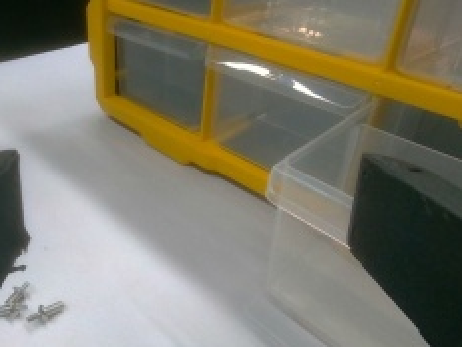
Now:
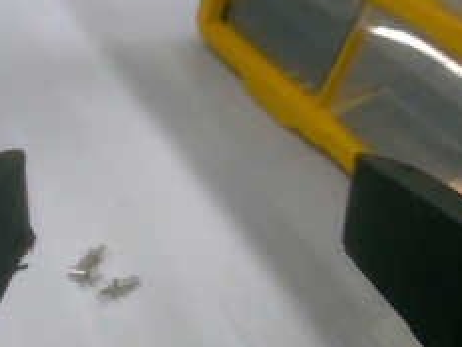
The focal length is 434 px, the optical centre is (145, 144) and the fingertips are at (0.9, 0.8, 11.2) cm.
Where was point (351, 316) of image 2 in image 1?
[261, 293]
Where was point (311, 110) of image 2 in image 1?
[199, 143]
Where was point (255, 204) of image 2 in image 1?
[166, 227]
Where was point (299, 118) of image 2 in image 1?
[192, 152]
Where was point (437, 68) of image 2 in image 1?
[282, 83]
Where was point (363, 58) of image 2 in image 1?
[225, 90]
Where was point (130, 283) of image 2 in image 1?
[55, 307]
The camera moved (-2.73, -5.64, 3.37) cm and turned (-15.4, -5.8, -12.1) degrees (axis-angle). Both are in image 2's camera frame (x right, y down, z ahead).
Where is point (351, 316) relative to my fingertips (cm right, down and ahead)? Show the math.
Same point in image 1: (261, 293)
Lens distortion: small
With the camera's turn undone = (261, 293) rotated by (15.4, 5.8, 12.1) degrees = (280, 198)
Shift in y = 198 - 316 = -118 px
Pixels from centre = 198 - 144 = 54 px
Depth = (focal length × move down - pixels from centre × move ahead) / shift = (434 × (-5.64) - 54 × 3.37) / (-118) = (-2447.76 - 181.98) / (-118) = -2629.74 / (-118) = 22.3 cm
Right of the camera = (x - centre x) × depth / focal length = (351 - 145) × 22.3 / 434 = 10.6 cm
Down from the camera = (y - centre y) × depth / focal length = (316 - 144) × 22.3 / 434 = 8.8 cm
Offset = (right, down, depth) - fingertips = (10.6, 8.8, 22.3) - (0.9, 0.8, 11.2) = (9.7, 8.0, 11.1) cm
If I closed now, would that point be between the fingertips? no
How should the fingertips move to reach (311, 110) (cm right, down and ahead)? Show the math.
Same point in image 1: (199, 143)
Lens distortion: small
With the camera's turn undone = (199, 143) rotated by (15.4, 5.8, 12.1) degrees = (259, 40)
Shift in y = 40 - 110 = -70 px
Pixels from centre = 40 - 144 = -104 px
Depth = (focal length × move down - pixels from centre × move ahead) / shift = (434 × (-5.64) - (-104) × 3.37) / (-70) = (-2447.76 - (-350.48)) / (-70) = -2097.28 / (-70) = 30.0 cm
Right of the camera = (x - centre x) × depth / focal length = (311 - 145) × 30.0 / 434 = 11.5 cm
Down from the camera = (y - centre y) × depth / focal length = (110 - 144) × 30.0 / 434 = -2.4 cm
Offset = (right, down, depth) - fingertips = (11.5, -2.4, 30.0) - (0.9, 0.8, 11.2) = (10.6, -3.2, 18.8) cm
If I closed now, would that point be between the fingertips? no
